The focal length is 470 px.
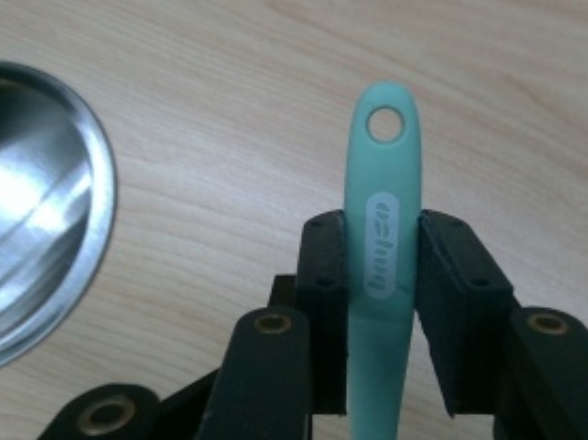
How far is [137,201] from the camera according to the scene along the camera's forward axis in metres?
0.213

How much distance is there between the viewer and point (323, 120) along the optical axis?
0.679 feet

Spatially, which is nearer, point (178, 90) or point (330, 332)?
point (330, 332)

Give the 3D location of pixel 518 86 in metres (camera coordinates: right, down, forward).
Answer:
(0.099, -0.059, 0.196)

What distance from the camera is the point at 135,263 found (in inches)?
8.13

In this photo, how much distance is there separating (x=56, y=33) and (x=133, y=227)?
109 millimetres

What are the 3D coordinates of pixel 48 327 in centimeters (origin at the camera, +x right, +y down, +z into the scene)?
(-10.2, 4.5, 20.5)

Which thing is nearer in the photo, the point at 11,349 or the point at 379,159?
the point at 379,159

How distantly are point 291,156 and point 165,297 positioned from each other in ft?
0.264

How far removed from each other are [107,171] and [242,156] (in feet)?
0.198

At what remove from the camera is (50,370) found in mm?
202

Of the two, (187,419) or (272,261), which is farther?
(272,261)

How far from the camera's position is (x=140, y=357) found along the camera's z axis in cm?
19.7

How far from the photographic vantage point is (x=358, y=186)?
9.7cm

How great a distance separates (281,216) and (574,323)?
143 mm

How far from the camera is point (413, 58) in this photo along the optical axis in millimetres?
206

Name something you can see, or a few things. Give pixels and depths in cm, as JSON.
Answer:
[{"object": "bare counter", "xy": [584, 92], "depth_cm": 19.0}, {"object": "teal utensil", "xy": [381, 242], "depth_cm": 9.9}]

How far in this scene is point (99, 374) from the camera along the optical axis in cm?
19.9
